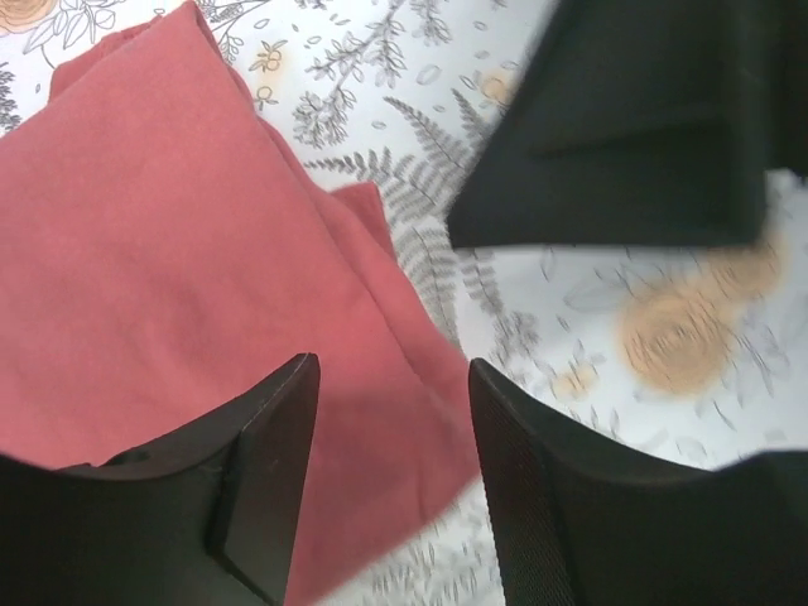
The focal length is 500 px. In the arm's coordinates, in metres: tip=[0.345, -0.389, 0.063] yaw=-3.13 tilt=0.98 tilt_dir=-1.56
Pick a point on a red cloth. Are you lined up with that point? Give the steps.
Red cloth: at (178, 259)
Spot straight below the gripper: (390, 366)
Offset right in the image ≈ -0.077 m
Offset up in the image ≈ 0.037 m
Image right, in the arm's axes = (cos(yaw), sin(yaw)) = (cos(-3.13), sin(-3.13)) = (-1.000, -0.012)
Image up, in the arm's axes = (-sin(yaw), cos(yaw)) = (0.012, -1.000)
Move = offset right × image right + offset up × image up = -0.077 × (-1.000, -0.012) + 0.037 × (0.012, -1.000) = (0.077, -0.036) m
Goal = tip + move = (0.345, -0.389) + (0.077, -0.036) = (0.422, -0.425) m
Length of the move = √(0.077² + (-0.036)²) = 0.085 m
Lined up (within 0.02 m)? 0.085 ≥ 0.02, so no
